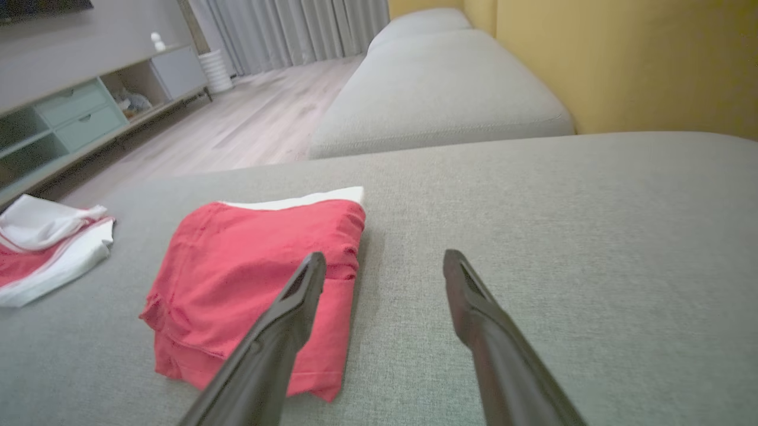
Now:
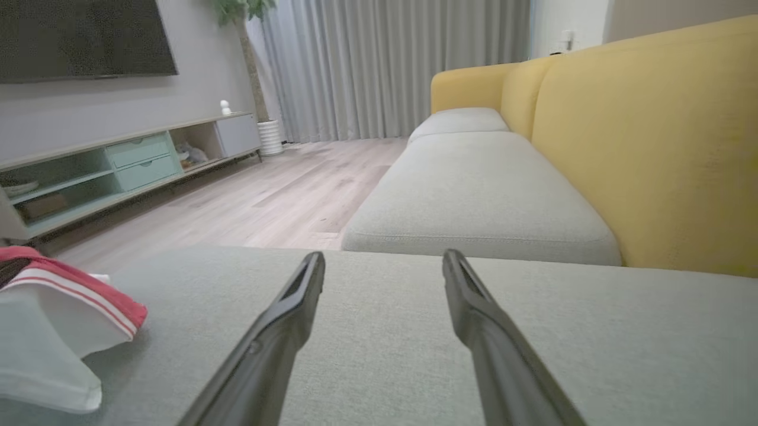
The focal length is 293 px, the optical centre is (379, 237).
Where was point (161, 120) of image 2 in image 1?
[88, 66]
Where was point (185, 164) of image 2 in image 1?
[128, 114]
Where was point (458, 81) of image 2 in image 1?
out of view
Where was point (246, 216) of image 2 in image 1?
[208, 159]
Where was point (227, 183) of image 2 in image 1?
[180, 129]
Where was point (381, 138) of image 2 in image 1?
[339, 57]
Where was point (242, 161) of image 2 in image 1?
[191, 103]
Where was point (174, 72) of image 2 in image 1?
[87, 5]
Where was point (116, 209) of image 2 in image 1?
[67, 173]
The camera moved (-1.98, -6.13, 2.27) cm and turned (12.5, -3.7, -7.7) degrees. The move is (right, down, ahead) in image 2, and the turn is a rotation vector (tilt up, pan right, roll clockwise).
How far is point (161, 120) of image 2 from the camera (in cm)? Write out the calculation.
Match in image 1: (88, 66)
Lens distortion: too large to triangulate
Estimated depth ≈ 237.2 cm
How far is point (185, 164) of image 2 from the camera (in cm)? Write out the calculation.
Match in image 1: (128, 114)
Lens distortion: too large to triangulate
Estimated depth ≈ 237.2 cm
